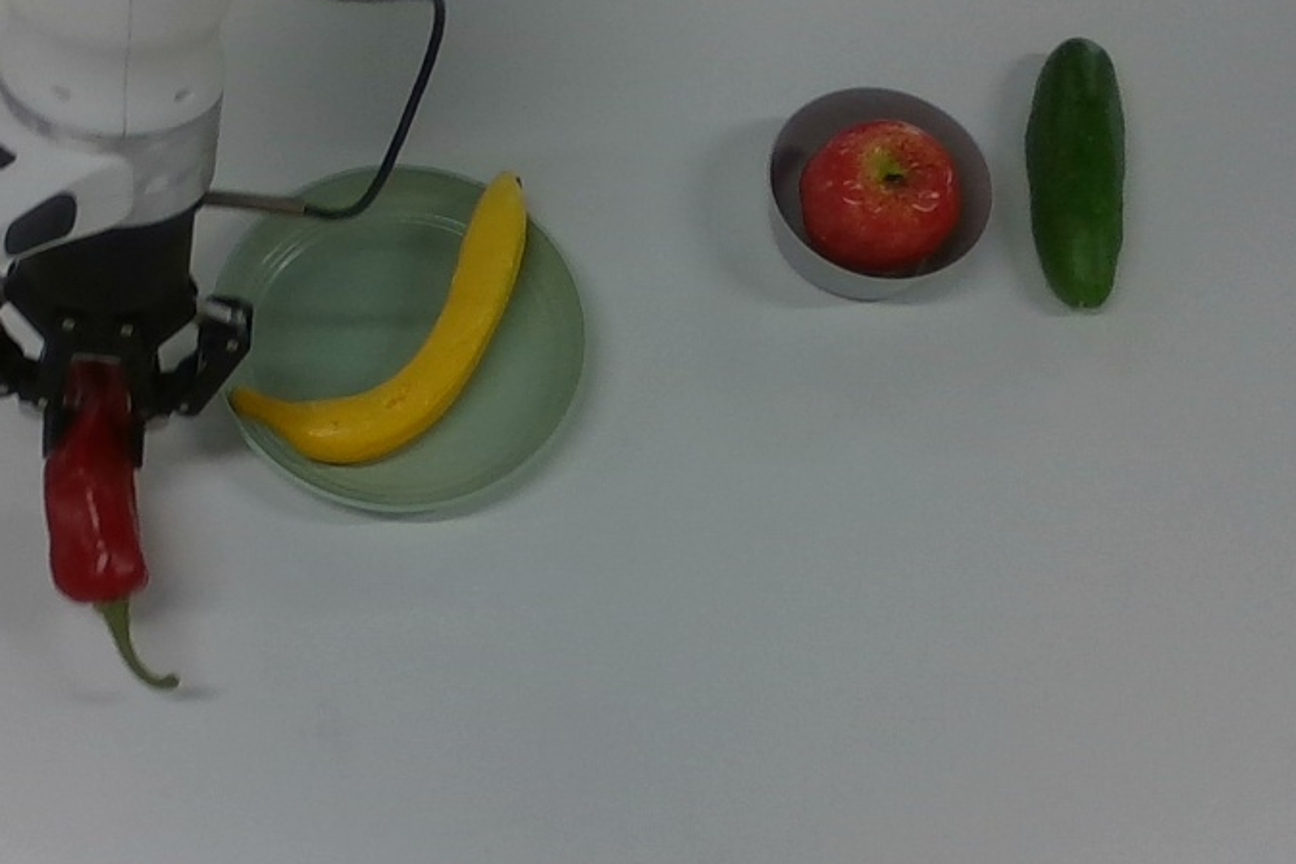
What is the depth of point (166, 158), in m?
0.66
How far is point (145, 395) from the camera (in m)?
0.79
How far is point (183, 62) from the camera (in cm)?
63.8
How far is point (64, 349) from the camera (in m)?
0.76
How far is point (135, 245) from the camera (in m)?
0.70
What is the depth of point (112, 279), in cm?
70.5
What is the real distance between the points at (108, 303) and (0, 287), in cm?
7.0
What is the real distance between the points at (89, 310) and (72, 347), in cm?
4.6
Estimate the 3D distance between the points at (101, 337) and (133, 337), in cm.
2.0
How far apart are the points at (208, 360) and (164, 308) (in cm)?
3.6
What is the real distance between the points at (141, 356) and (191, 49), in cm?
17.5
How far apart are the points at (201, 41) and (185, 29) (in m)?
0.01
